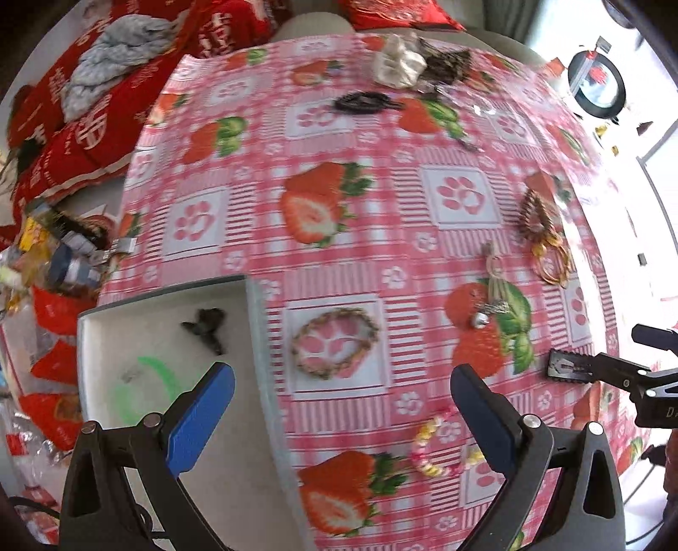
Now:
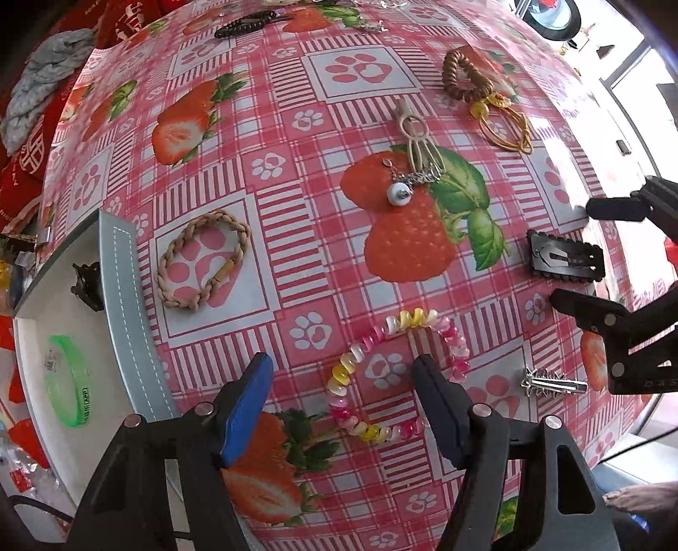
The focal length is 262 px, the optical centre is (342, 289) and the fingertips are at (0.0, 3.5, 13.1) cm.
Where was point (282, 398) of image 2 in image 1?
[380, 445]
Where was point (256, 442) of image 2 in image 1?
[346, 473]
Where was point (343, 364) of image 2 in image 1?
[427, 426]
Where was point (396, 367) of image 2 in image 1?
[455, 430]
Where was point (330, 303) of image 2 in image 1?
[424, 387]
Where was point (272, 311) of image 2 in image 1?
[386, 387]
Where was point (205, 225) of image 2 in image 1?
[344, 315]
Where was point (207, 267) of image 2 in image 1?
[339, 346]
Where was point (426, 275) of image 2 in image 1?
[484, 375]
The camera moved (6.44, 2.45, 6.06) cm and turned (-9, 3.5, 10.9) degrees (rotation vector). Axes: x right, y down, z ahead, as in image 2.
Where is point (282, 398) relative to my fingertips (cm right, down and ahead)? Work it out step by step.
Same point in image 1: (380, 445)
Lens distortion: too large to triangulate
Depth by eye ≈ 12.0 cm
Right of the camera ≈ -3.0 cm
Down from the camera ≈ 5.4 cm
From the fingertips = (right, down, depth) − fingertips = (-3.0, 5.4, 12.0) − (0.0, 3.5, 13.1) = (-3.0, 1.9, -1.1) cm
If I closed now, would that point be between the fingertips? maybe
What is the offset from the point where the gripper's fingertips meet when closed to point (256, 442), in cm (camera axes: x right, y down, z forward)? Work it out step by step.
Same point in image 1: (346, 473)
Lens distortion: too large to triangulate
Depth by eye ≈ 11.8 cm
Right of the camera ≈ -4.6 cm
Down from the camera ≈ 8.2 cm
From the fingertips = (right, down, depth) − fingertips = (-4.6, 8.2, 11.8) − (0.0, 3.5, 13.1) = (-4.6, 4.7, -1.3) cm
If I closed now, would that point be between the fingertips? no
